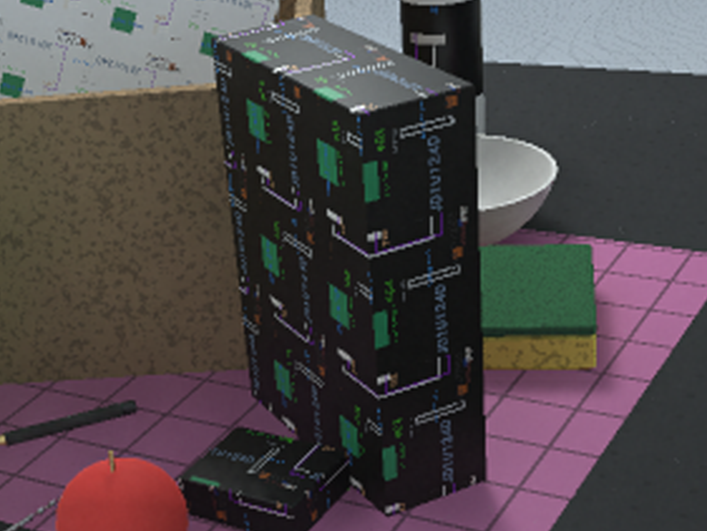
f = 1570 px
[request] how far is the sponge at (539,308) from the pen at (64,424) in real life
Don't use digits.
[reply] Two hundred seventy-five millimetres.
[request] What's the camera depth reading for the sponge at (539,308)? Don't use digits.
[reply] Eight hundred ninety-seven millimetres.
[request] distance camera point (76,265)
Don't use digits.
[reply] Eight hundred eighty-five millimetres.
[request] distance from point (335,220) to point (461,378)? Don't use digits.
[reply] One hundred one millimetres.
[request] depth from camera for the pen at (64,424)
Don't use digits.
[reply] Eight hundred fifty-six millimetres.
